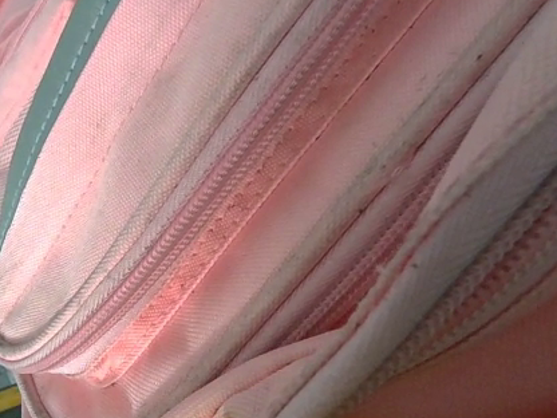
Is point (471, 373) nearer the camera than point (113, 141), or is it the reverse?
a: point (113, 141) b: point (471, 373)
b

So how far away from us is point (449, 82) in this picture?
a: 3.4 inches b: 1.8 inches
a

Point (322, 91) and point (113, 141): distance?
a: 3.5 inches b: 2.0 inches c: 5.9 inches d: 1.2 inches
b

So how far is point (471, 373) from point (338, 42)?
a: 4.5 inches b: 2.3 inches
b

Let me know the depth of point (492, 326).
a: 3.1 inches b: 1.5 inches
a

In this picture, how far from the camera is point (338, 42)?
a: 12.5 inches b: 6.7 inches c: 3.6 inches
c

